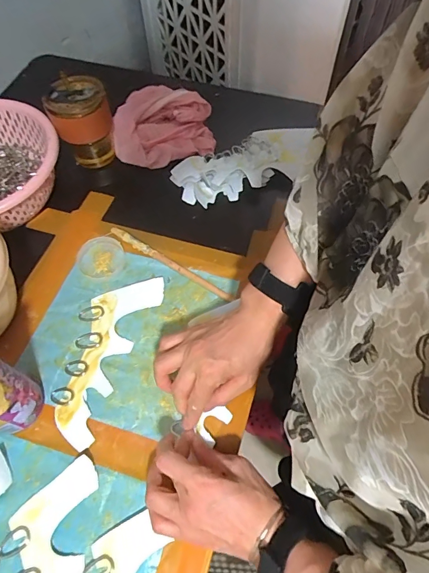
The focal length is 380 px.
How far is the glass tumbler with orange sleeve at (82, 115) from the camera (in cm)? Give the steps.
Endpoints: (60, 73), (111, 161)
Real size ≈ 15.4 cm
Size in the image = √((111 - 60)² + (161 - 73)²) = 102 px
Depth = focal length · real size / size in the image = 380 · 15.4 / 102 = 57.4 cm
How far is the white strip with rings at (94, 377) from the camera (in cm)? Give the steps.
Endpoints: (162, 277), (78, 452)
Real size ≈ 23.9 cm
Size in the image = √((162 - 78)² + (452 - 277)²) = 194 px
Depth = focal length · real size / size in the image = 380 · 23.9 / 194 = 46.8 cm
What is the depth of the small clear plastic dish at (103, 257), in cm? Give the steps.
Endpoints: (76, 257), (125, 257)
Real size ≈ 6.7 cm
Size in the image = 125 - 76 = 49 px
Depth = focal length · real size / size in the image = 380 · 6.7 / 49 = 52.0 cm
